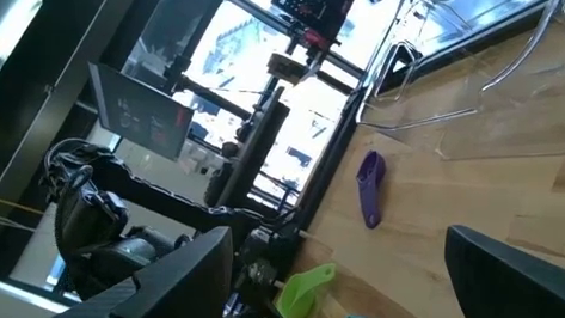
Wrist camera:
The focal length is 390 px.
depth reading for point column 17, row 301 (mm) = 3000
depth reading for point column 415, row 46 (mm) = 675
depth reading for point column 546, row 242 (mm) = 260
depth reading for point column 155, row 309 (mm) = 63
depth reading for point column 373, row 299 (mm) = 427
